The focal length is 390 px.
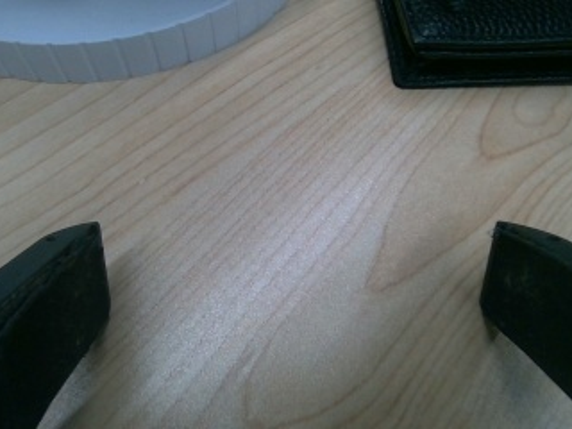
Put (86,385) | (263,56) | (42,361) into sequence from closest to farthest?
(42,361) → (86,385) → (263,56)

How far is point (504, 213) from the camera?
0.111 metres

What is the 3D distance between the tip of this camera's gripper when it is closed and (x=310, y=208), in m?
0.012

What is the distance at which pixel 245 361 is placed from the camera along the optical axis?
0.289ft

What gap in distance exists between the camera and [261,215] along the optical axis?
10.5cm

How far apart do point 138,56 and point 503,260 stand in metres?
0.114

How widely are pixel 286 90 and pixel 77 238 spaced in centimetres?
8.2

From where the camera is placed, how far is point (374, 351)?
92mm

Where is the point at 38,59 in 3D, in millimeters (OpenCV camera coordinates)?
(-77, -48, 113)

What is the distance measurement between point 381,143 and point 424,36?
0.112 ft

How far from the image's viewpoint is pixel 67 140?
0.111 metres

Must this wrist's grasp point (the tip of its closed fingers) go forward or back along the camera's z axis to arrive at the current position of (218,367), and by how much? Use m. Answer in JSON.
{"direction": "back", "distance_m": 0.026}

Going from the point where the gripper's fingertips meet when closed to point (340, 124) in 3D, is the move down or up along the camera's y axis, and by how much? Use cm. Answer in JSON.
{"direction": "up", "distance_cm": 3.4}

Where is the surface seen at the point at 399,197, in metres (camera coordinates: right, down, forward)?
(0.031, -0.005, 0.111)

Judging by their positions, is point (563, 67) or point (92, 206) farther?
point (563, 67)

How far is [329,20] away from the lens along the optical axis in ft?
0.467

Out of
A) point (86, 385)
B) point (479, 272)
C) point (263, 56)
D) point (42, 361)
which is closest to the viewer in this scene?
point (42, 361)

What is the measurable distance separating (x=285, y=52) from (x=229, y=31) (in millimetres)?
20

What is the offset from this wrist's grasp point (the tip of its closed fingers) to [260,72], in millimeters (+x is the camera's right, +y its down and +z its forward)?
(-9, -54, 15)

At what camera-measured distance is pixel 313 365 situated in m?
0.089

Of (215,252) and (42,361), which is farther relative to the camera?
(215,252)

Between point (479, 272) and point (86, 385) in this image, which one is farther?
point (479, 272)

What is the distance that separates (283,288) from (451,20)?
97 millimetres

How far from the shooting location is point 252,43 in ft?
0.440

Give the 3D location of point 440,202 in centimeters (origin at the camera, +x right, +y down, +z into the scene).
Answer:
(4.3, -0.3, 11.1)

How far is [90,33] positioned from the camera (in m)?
0.113
